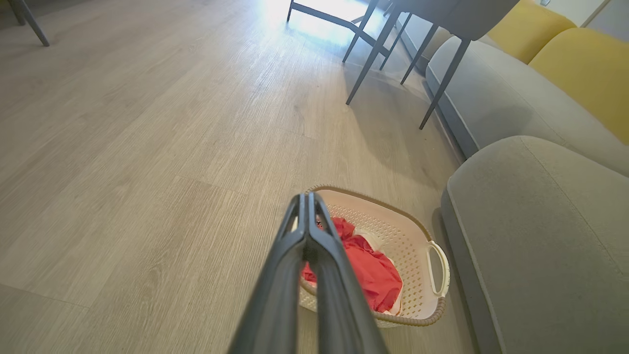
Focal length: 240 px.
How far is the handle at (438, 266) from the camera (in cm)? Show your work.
Real size ≈ 10.2 cm
Endpoints: (435, 243), (443, 296)
Apparent size = √((443 − 435)² + (296 − 243)²) = 54 px
Depth = focal length × real size / apparent size = 240 × 10.2 / 54 = 45.3 cm
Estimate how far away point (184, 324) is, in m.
0.405
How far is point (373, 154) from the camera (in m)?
0.931
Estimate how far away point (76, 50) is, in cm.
81.9
